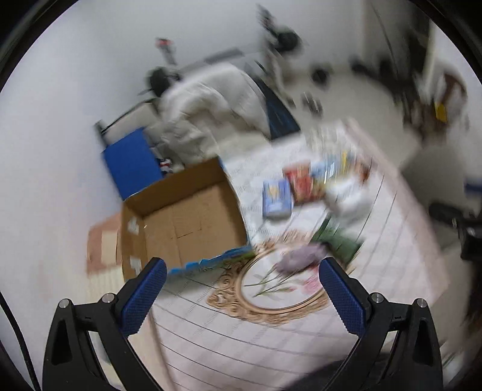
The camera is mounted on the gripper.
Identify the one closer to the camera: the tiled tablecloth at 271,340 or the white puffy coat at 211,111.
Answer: the tiled tablecloth
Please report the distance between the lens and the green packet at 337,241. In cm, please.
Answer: 36.5 centimetres
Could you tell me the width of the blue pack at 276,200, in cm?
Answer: 7.7 centimetres
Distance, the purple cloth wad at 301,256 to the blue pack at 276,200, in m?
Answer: 0.157 metres
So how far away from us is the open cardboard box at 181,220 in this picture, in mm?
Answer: 525 millimetres
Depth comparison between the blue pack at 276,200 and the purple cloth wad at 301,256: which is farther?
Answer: the blue pack
